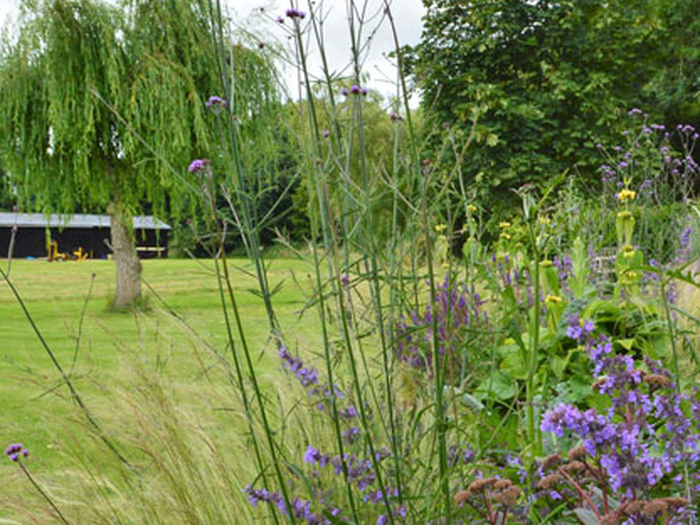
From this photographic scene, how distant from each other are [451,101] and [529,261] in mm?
14515

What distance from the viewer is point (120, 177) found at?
16.1m

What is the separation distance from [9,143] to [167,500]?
48.1 feet

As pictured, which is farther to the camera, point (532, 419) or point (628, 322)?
point (628, 322)

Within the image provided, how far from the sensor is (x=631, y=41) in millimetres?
19077

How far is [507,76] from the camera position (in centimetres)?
1768

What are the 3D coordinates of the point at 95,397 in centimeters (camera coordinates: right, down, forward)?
(-78, 42, 324)

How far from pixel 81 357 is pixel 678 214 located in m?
5.29

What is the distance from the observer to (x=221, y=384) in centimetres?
323

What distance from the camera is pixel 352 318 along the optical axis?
96.0 inches

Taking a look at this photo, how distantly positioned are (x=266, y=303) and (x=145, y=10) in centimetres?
1454

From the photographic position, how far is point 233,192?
7.21ft

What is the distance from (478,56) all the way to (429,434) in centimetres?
1605

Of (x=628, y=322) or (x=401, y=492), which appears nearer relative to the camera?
(x=401, y=492)

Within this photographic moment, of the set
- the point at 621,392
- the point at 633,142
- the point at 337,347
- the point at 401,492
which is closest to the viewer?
the point at 621,392

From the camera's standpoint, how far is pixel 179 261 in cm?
3722

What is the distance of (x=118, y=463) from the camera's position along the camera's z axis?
2.38 metres

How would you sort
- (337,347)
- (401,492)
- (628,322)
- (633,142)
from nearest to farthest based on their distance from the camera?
(401,492) < (337,347) < (628,322) < (633,142)

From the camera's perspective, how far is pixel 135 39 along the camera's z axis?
15663 mm

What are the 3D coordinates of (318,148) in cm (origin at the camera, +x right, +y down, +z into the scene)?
(-6, -23, 212)

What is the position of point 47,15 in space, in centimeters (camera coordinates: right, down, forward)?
(-431, -351, 1546)

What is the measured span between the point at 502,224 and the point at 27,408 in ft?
9.53

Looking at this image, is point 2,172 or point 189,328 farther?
point 2,172
